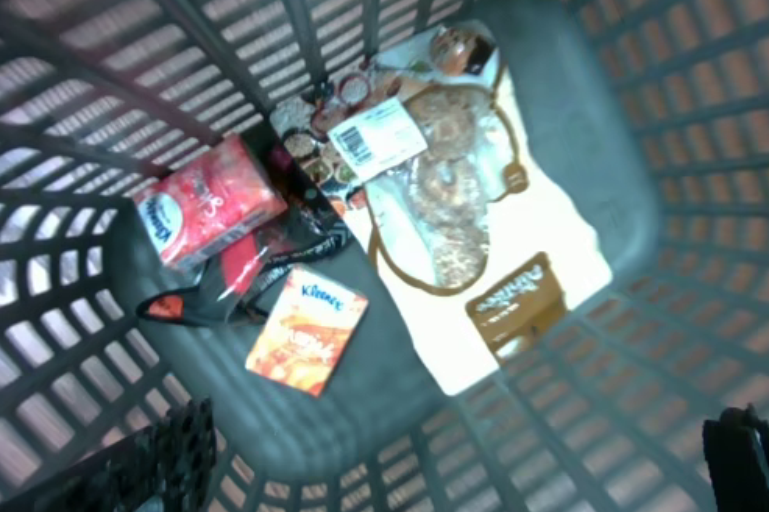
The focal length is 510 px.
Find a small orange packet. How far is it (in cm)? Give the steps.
Pixel: (318, 311)
Opposite edges: (281, 381), (332, 281)
Apparent span = √((332 − 281)² + (381 − 281)²) = 112 px
Real span ≈ 7.2 cm
Distance from the camera = focal length × real span / apparent span = 510 × 7.2 / 112 = 32.8 cm
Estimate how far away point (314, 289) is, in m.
0.318
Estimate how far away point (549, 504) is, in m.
0.249
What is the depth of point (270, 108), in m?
0.296
